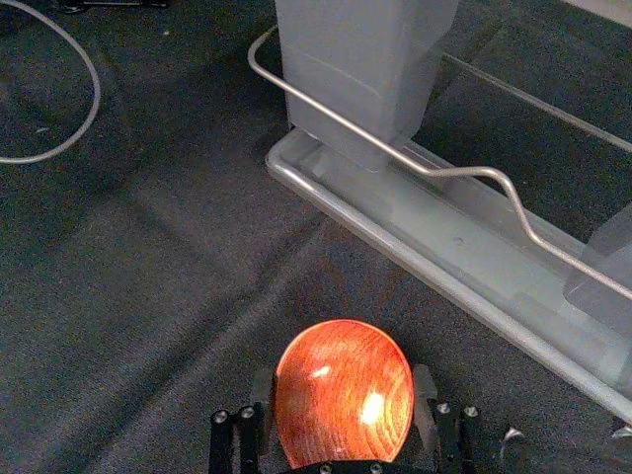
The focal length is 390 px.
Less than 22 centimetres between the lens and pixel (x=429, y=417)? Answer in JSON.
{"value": true}
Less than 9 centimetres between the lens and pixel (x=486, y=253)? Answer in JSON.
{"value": false}
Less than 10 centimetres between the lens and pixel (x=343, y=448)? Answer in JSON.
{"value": false}
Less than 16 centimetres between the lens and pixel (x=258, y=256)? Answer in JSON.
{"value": false}
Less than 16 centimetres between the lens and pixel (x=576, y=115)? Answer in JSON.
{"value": false}
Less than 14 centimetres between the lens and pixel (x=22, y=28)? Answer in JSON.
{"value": false}
